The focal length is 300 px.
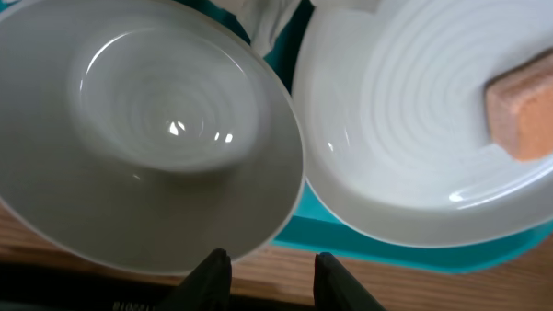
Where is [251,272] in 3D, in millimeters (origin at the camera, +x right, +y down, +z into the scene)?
(-19, 89, 225)

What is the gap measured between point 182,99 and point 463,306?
29.2cm

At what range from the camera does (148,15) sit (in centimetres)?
11.4

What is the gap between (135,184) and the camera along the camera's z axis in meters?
0.152

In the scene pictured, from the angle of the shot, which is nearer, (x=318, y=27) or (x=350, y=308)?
(x=350, y=308)

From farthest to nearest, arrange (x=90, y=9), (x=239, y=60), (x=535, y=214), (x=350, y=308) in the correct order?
(x=535, y=214), (x=239, y=60), (x=90, y=9), (x=350, y=308)

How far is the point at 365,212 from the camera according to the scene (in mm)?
176

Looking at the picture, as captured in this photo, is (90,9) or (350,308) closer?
(350,308)

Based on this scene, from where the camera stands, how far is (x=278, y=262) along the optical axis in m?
0.220

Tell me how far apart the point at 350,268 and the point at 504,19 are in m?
0.181

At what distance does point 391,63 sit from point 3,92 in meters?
0.154

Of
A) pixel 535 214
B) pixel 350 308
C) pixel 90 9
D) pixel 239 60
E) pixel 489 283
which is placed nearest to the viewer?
pixel 350 308

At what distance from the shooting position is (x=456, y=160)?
6.64 inches

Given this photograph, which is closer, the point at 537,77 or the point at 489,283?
the point at 537,77

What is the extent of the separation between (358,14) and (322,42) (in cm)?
1.8

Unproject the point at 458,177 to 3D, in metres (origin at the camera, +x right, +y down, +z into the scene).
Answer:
(0.107, 0.013, 0.175)

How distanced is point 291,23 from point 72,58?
91 mm

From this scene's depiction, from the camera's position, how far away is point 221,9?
124 mm

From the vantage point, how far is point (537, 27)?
5.17 inches

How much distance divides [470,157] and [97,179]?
19.7cm

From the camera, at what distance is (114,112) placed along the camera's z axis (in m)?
0.138

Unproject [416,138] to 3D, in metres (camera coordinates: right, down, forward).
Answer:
(0.074, -0.009, 0.160)

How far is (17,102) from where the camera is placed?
0.110m
